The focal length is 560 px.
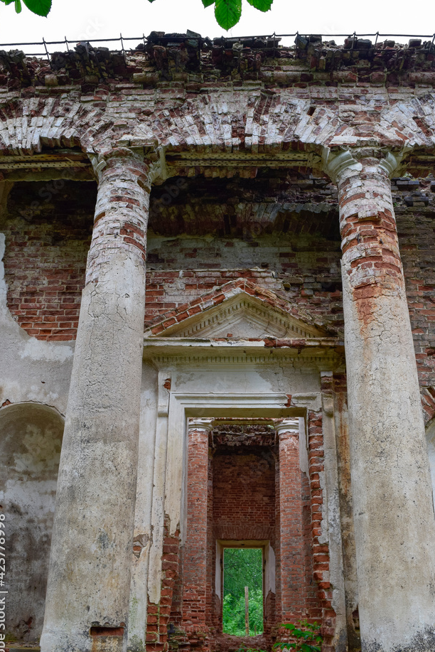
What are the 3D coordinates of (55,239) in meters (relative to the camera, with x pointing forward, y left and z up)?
(7.12, 2.06, 1.09)

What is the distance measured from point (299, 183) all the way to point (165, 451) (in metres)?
3.85

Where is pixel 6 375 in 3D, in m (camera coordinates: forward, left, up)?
(6.26, 2.37, -0.56)

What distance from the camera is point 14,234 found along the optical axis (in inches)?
280

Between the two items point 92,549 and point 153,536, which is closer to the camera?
point 92,549

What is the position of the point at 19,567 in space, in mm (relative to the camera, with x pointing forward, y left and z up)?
(6081, 2155, -2623)

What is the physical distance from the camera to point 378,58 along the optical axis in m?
6.05

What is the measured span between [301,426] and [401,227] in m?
2.75

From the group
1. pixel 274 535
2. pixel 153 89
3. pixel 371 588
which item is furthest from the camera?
pixel 274 535

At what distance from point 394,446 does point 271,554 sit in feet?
34.7

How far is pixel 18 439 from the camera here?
6406mm

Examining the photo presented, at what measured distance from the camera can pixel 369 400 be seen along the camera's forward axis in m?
4.38

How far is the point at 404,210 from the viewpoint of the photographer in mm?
7027

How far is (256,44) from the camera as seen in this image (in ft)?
19.7

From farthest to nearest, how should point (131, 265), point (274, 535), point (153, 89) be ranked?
1. point (274, 535)
2. point (153, 89)
3. point (131, 265)

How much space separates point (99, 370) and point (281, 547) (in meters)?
6.92

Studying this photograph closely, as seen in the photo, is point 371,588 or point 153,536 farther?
point 153,536

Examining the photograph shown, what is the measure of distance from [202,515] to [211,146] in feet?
24.0

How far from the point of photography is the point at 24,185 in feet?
24.0

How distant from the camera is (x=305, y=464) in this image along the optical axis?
6.47m

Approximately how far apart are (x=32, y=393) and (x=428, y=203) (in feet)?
17.4

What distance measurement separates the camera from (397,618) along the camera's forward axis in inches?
145

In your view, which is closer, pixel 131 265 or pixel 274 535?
pixel 131 265
